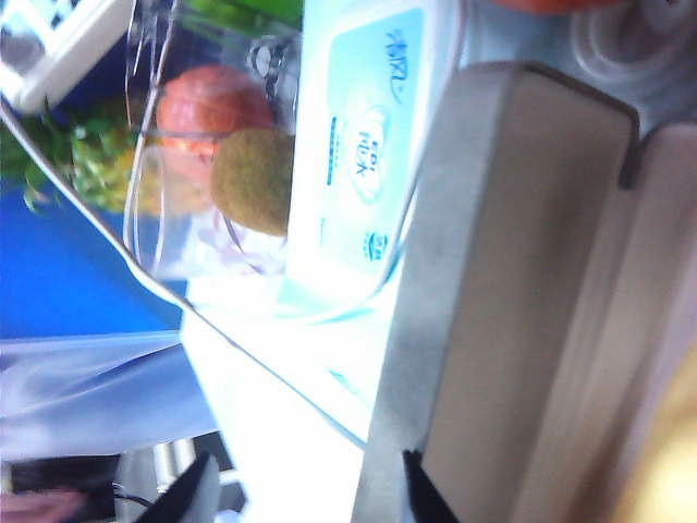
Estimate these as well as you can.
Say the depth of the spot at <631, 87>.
From the lens, the spot at <631, 87> is about 13.5 cm away.
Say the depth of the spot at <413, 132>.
From the lens, the spot at <413, 132> is about 16.4 cm away.
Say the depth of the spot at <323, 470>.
From the lens, the spot at <323, 470> is about 29.4 cm away.
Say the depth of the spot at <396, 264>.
From the lens, the spot at <396, 264> is about 17.4 cm away.
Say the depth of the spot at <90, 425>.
From the lens, the spot at <90, 425> is about 58.9 cm away.
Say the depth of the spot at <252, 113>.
From the lens, the spot at <252, 113> is about 32.1 cm away.
